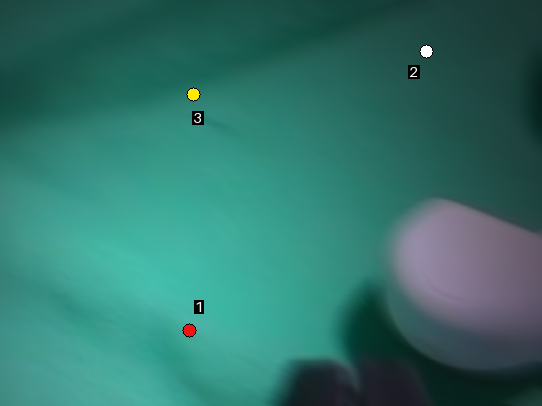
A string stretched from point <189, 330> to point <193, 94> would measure 122 mm.
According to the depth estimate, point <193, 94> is 410 mm from the camera.
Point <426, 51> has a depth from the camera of 401 mm.
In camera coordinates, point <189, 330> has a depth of 320 mm.
